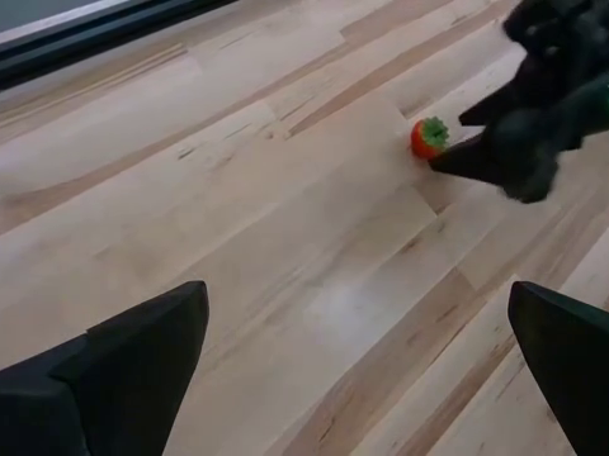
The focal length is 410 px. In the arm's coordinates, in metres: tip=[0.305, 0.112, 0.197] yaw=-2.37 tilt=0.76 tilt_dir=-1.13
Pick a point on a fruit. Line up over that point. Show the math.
Fruit: at (429, 133)
Going straight down, the gripper lands at: (256, 354)
Offset right in the image ≈ 0.140 m
Offset up in the image ≈ 0.193 m
Image right, in the arm's axes = (cos(yaw), sin(yaw)) = (cos(-2.37), sin(-2.37)) = (-0.717, -0.697)
Image up, in the arm's axes = (-sin(yaw), cos(yaw)) = (0.697, -0.717)
Move = offset right · image right + offset up · image up = 0.140 · (-0.717, -0.697) + 0.193 · (0.697, -0.717) = (0.034, -0.236) m
Target = tip + move = (0.305, 0.112) + (0.034, -0.236) = (0.339, -0.124) m
Length of the move = √(0.034² + (-0.236)²) = 0.238 m
Already lined up (within 0.02 m)? 0.238 ≥ 0.02, so no
